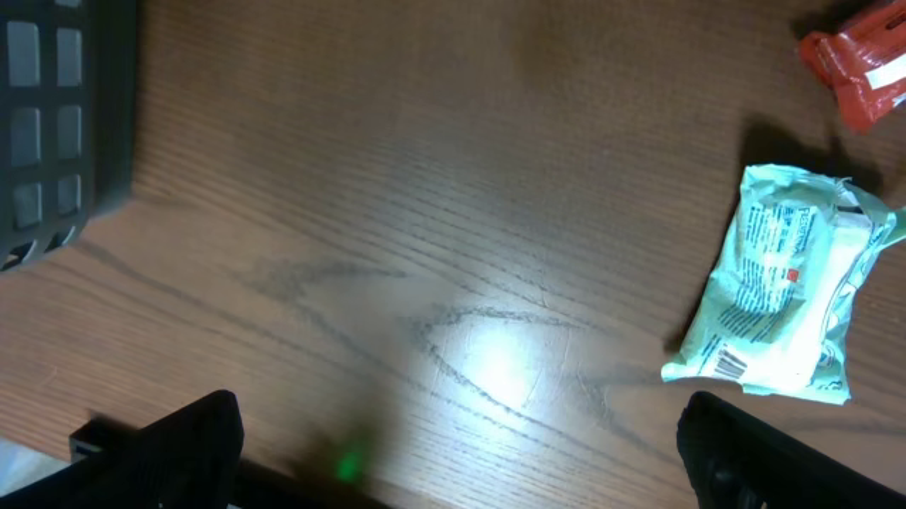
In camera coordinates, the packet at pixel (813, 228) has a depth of 194 millimeters.
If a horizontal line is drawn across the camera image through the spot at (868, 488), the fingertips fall above it.
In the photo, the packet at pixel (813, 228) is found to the right of the gripper.
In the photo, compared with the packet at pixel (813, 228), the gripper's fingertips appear lower.
